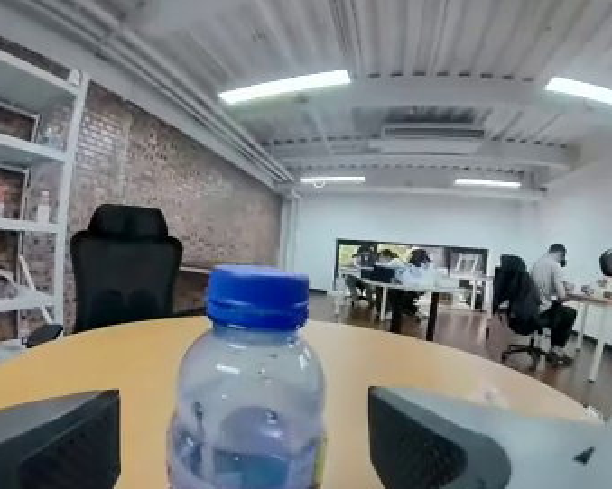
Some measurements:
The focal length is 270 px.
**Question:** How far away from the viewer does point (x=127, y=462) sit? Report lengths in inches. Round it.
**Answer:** About 8 in from the camera.

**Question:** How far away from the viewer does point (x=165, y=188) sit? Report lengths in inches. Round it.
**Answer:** About 105 in from the camera.

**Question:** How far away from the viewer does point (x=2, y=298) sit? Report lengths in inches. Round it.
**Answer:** About 32 in from the camera.

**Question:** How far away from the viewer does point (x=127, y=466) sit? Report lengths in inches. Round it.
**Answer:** About 8 in from the camera.

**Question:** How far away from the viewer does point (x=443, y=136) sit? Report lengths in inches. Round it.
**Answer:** About 131 in from the camera.

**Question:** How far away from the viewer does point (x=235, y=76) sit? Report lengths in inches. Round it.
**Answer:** About 105 in from the camera.

